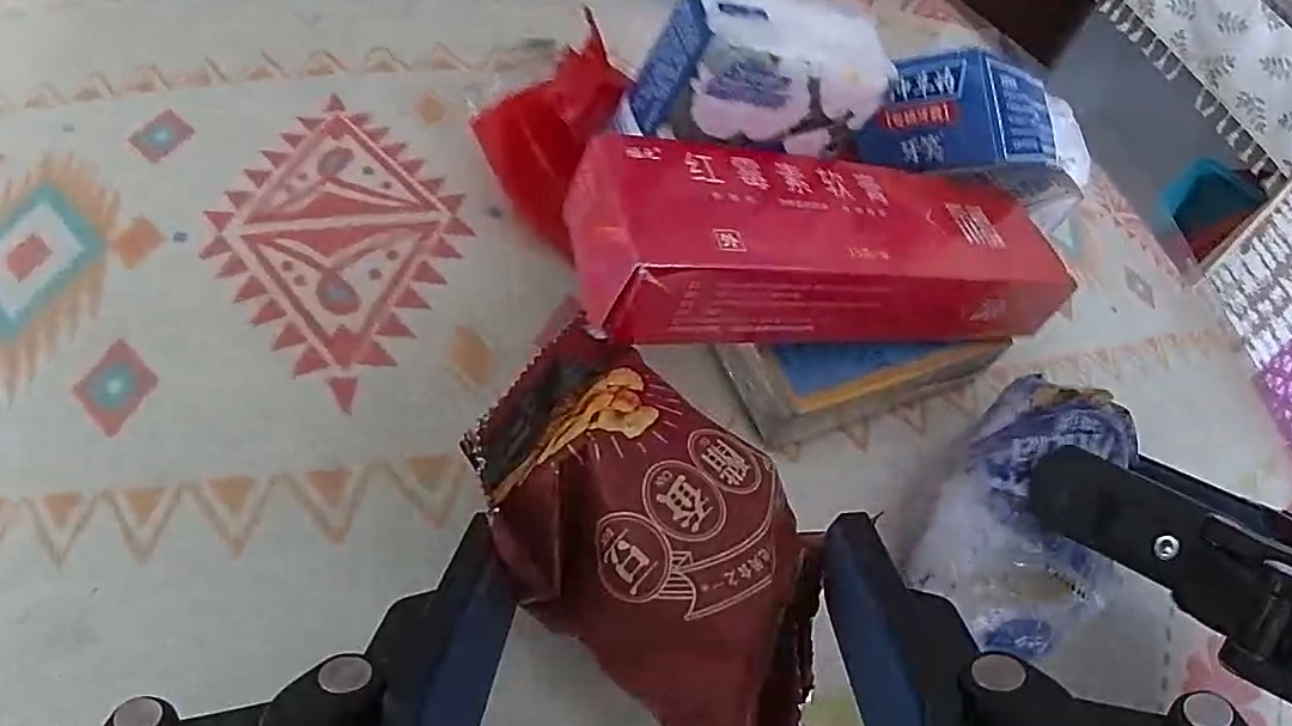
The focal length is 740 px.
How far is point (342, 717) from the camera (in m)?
0.07
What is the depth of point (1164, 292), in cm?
29.4
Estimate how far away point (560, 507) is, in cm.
10.3
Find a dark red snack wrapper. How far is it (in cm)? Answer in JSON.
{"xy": [666, 550], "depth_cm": 10.0}
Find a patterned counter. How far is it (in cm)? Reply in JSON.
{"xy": [80, 263], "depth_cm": 14.6}
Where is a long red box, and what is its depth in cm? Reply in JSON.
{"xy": [798, 251], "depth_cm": 15.1}
